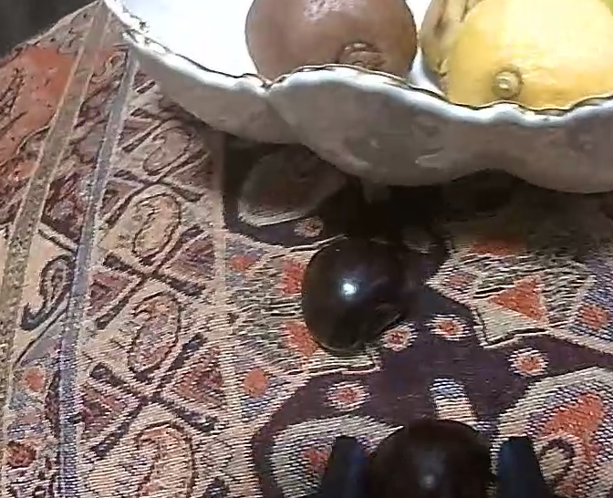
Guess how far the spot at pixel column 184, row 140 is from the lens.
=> 21.8cm.
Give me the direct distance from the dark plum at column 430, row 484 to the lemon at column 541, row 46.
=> 10.3cm.
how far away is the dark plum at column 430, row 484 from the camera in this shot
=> 9.9cm.
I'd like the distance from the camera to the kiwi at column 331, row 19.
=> 16.3cm.
